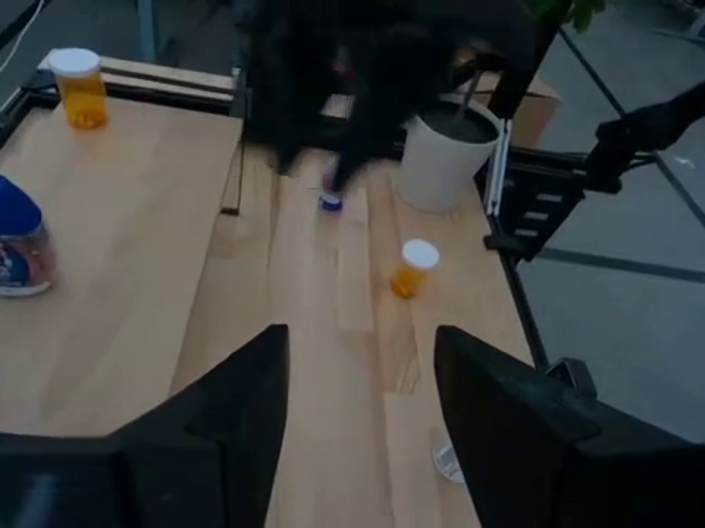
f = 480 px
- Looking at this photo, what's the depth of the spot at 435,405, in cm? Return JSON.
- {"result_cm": 52.6}
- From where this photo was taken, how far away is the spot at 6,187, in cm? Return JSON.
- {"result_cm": 28.9}
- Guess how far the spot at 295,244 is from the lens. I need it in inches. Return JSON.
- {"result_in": 25.3}
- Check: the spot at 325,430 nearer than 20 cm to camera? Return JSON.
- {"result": false}
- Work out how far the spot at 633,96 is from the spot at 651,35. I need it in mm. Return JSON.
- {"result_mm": 1586}
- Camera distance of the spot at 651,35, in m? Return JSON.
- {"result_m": 4.520}
